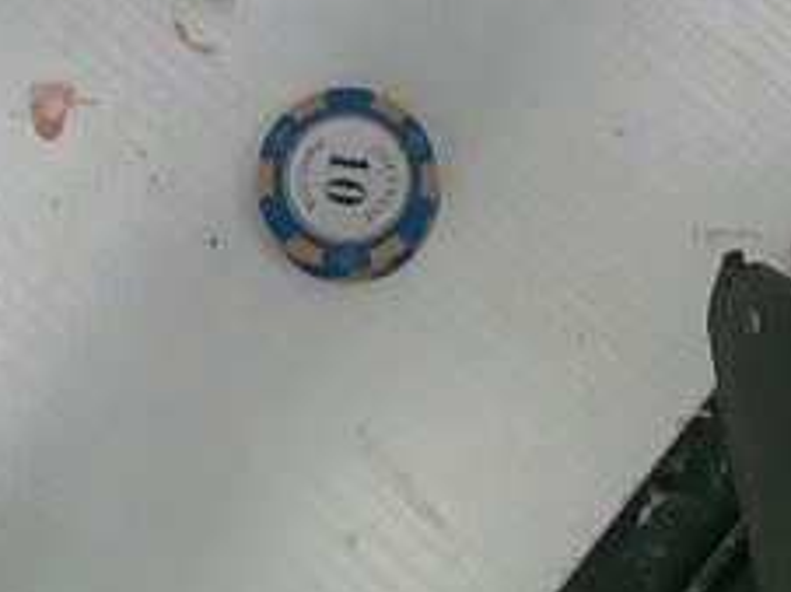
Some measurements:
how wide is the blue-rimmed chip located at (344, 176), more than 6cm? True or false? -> False.
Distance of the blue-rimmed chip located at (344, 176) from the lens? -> 305mm.
